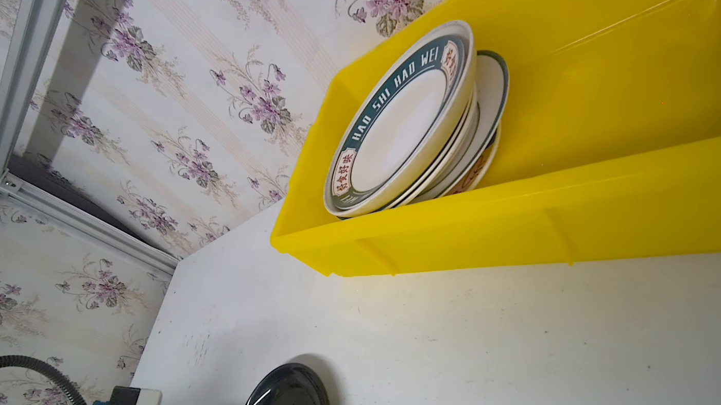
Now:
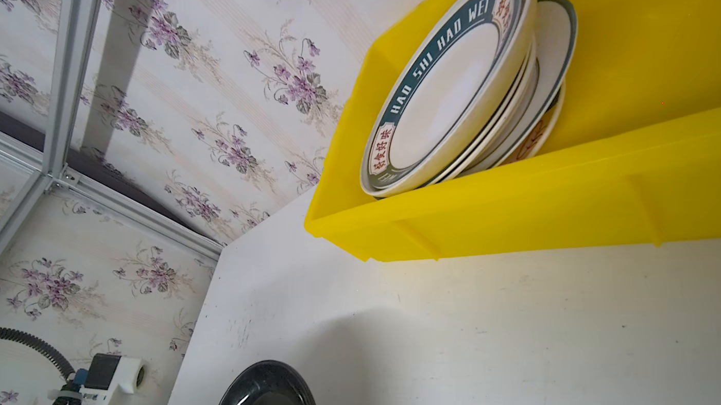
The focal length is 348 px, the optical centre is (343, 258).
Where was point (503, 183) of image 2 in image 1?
[449, 210]
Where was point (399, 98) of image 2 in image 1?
[360, 126]
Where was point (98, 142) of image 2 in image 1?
[44, 148]
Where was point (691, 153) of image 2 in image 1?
[586, 193]
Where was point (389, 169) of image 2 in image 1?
[350, 191]
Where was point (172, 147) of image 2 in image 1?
[129, 158]
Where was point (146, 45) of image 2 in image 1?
[107, 56]
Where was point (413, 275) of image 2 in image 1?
[372, 289]
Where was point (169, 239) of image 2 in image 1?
[120, 252]
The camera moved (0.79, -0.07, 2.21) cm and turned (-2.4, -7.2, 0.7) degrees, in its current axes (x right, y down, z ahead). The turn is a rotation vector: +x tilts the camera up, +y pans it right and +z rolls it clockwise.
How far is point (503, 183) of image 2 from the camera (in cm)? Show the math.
Same point in image 1: (449, 210)
Lens distortion: small
Without the rotation = (449, 210) rotated by (2.4, 7.2, -0.7) degrees = (499, 191)
Parallax in y = 191 − 183 = 8 px, too small to triangulate
Estimated depth ≈ 18.5 cm
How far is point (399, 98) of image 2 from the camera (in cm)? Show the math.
Same point in image 1: (360, 126)
Lens distortion: small, but non-square pixels can throw off triangulation
Estimated depth ≈ 38.6 cm
